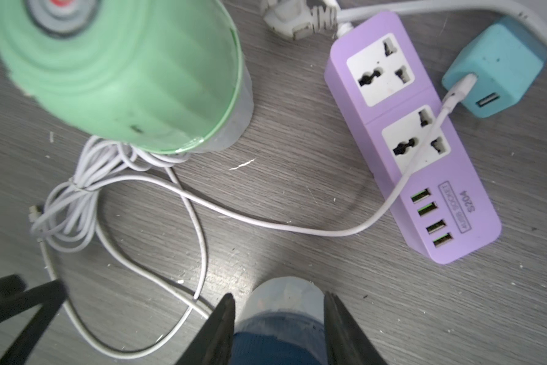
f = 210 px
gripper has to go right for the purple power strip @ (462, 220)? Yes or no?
yes

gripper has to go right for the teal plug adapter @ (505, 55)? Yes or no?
yes

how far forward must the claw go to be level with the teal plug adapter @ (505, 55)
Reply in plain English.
Along where the gripper points, the separation between its tips and the teal plug adapter @ (505, 55) is 8.2 centimeters.

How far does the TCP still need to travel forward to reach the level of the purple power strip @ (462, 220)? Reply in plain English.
For the fingertips to be even with the purple power strip @ (462, 220), the arm must advance 4.8 centimeters.

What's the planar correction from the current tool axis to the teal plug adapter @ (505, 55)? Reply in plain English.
In the tool frame, pointing the fingers straight at the teal plug adapter @ (505, 55) calls for a shift of 13.3 centimeters to the right and 9.8 centimeters up.

